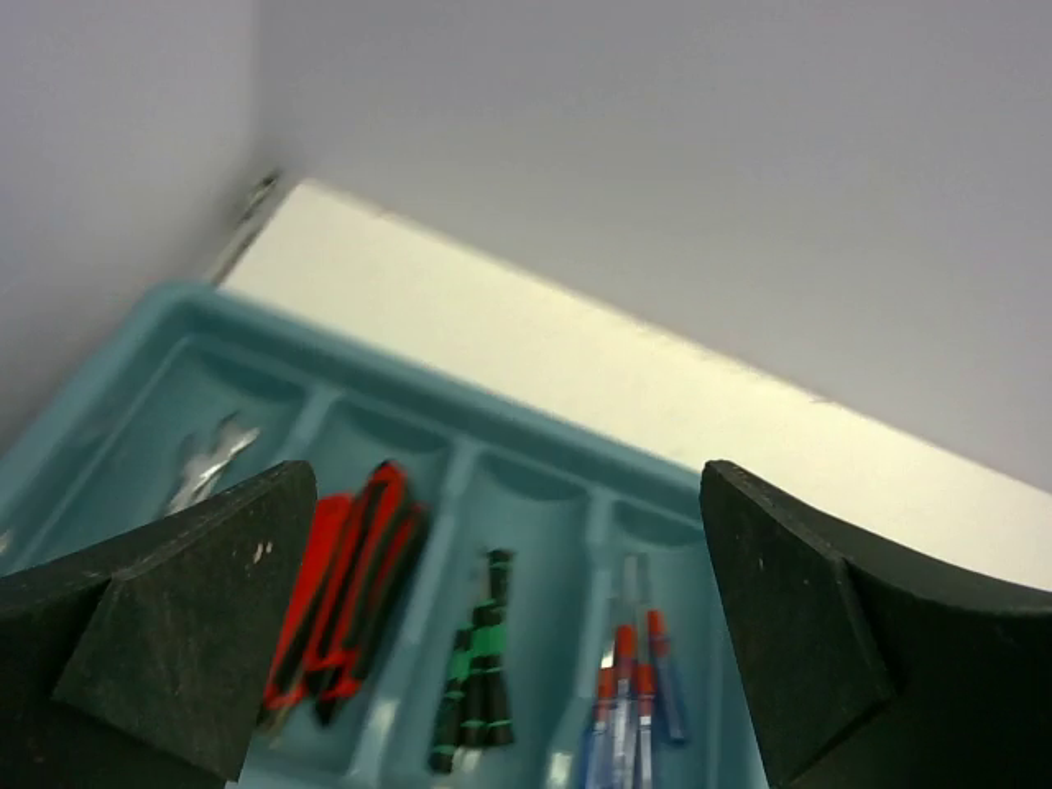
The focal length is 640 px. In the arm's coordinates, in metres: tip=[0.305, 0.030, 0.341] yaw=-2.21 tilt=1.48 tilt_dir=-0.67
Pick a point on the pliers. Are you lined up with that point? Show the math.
Pliers: at (347, 574)
Where the gripper would land if lowered straight down: (352, 698)
Offset right in the picture ≈ -0.016 m
Offset up in the picture ≈ 0.074 m
Picture right, in the arm's axes = (cos(yaw), sin(yaw)) = (cos(-2.21), sin(-2.21)) = (-0.597, -0.803)
Picture up, in the arm's axes = (-sin(yaw), cos(yaw)) = (0.803, -0.597)
Move = offset right × picture right + offset up × picture up = -0.016 × (-0.597, -0.803) + 0.074 × (0.803, -0.597) = (0.069, -0.031) m
Target = tip + move = (0.305, 0.030) + (0.069, -0.031) = (0.374, -0.001) m
Length of the move = √(0.069² + (-0.031)²) = 0.076 m
Lined up (within 0.02 m)? 0.076 ≥ 0.02, so no
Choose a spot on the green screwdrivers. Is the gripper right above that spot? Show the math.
Green screwdrivers: at (474, 674)
Where the gripper would land if lowered straight down: (352, 698)
Offset right in the picture ≈ 0.082 m
Offset up in the picture ≈ 0.021 m
Picture right, in the arm's axes = (cos(yaw), sin(yaw)) = (cos(-2.21), sin(-2.21)) = (-0.597, -0.803)
Picture up, in the arm's axes = (-sin(yaw), cos(yaw)) = (0.803, -0.597)
Move = offset right × picture right + offset up × picture up = 0.082 × (-0.597, -0.803) + 0.021 × (0.803, -0.597) = (-0.032, -0.078) m
Target = tip + move = (0.305, 0.030) + (-0.032, -0.078) = (0.273, -0.048) m
Length of the move = √((-0.032)² + (-0.078)²) = 0.084 m
Lined up (within 0.02 m)? 0.084 ≥ 0.02, so no
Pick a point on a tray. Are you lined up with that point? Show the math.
Tray: at (411, 382)
Where the gripper would land if lowered straight down: (352, 698)
Offset right in the picture ≈ 0.007 m
Offset up in the picture ≈ 0.215 m
Picture right, in the arm's axes = (cos(yaw), sin(yaw)) = (cos(-2.21), sin(-2.21)) = (-0.597, -0.803)
Picture up, in the arm's axes = (-sin(yaw), cos(yaw)) = (0.803, -0.597)
Move = offset right × picture right + offset up × picture up = 0.007 × (-0.597, -0.803) + 0.215 × (0.803, -0.597) = (0.168, -0.134) m
Target = tip + move = (0.305, 0.030) + (0.168, -0.134) = (0.473, -0.104) m
Length of the move = √(0.168² + (-0.134)²) = 0.215 m
Lined up (within 0.02 m)? 0.215 ≥ 0.02, so no
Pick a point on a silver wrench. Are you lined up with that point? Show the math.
Silver wrench: at (206, 464)
Where the gripper would land if lowered straight down: (352, 698)
Offset right in the picture ≈ -0.129 m
Offset up in the picture ≈ 0.156 m
Picture right, in the arm's axes = (cos(yaw), sin(yaw)) = (cos(-2.21), sin(-2.21)) = (-0.597, -0.803)
Picture up, in the arm's axes = (-sin(yaw), cos(yaw)) = (0.803, -0.597)
Move = offset right × picture right + offset up × picture up = -0.129 × (-0.597, -0.803) + 0.156 × (0.803, -0.597) = (0.202, 0.010) m
Target = tip + move = (0.305, 0.030) + (0.202, 0.010) = (0.507, 0.040) m
Length of the move = √(0.202² + 0.010²) = 0.202 m
Lined up (within 0.02 m)? 0.202 ≥ 0.02, so no
